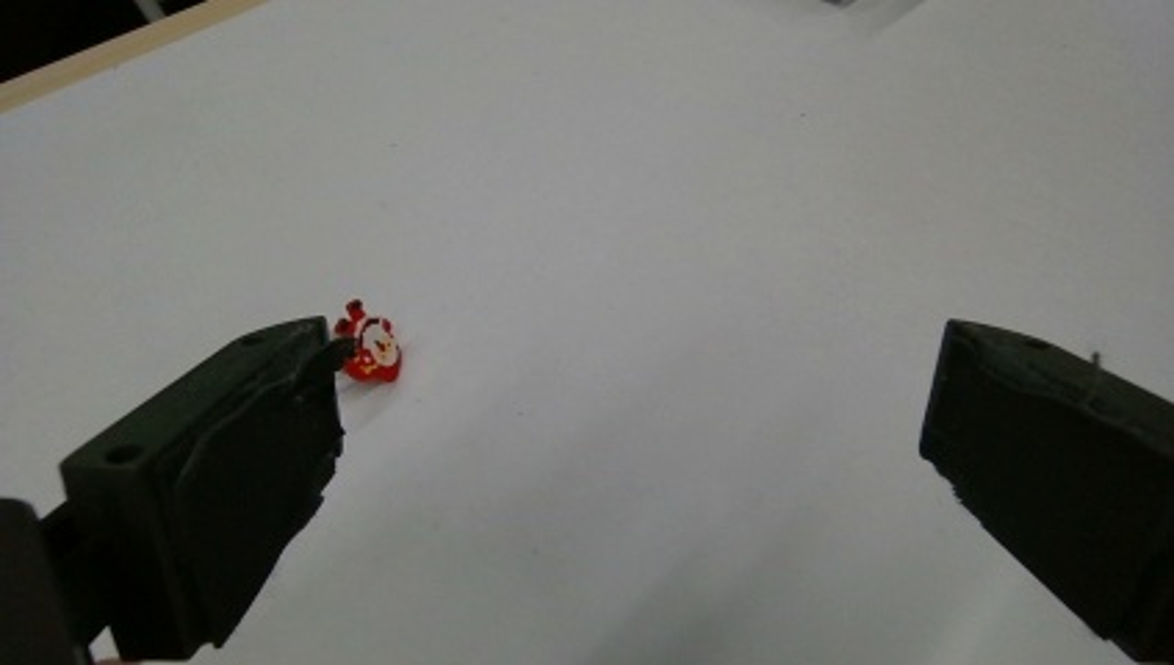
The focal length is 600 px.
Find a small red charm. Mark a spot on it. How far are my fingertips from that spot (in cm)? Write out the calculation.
Where the fingertips would meet: at (641, 343), depth ≈ 11.2 cm
Small red charm: at (372, 367), depth ≈ 18.6 cm
Forward = object depth - fingertip depth = 18.6 - 11.2 = 7.4 cm
Right of the fingertips ≈ -7.7 cm
Down from the fingertips ≈ 0.9 cm
Total distance = sqrt(forward^2 + right^2 + down^2) = sqrt(7.4^2 + (-7.7)^2 + 0.9^2) = 10.7 cm
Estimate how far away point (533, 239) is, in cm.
22.9
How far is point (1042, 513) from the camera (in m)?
0.073
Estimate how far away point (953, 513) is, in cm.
15.5
